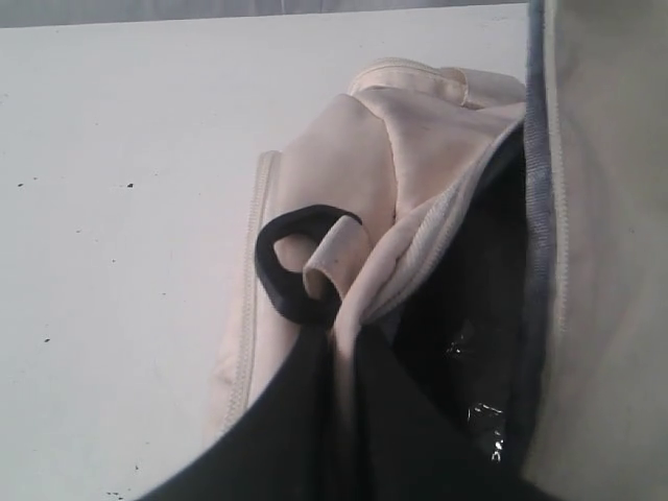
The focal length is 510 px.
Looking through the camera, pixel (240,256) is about 37.7 cm away.
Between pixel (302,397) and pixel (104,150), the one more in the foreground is pixel (302,397).
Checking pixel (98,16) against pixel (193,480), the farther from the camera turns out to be pixel (98,16).
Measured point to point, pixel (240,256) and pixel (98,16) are 39.4 cm apart.
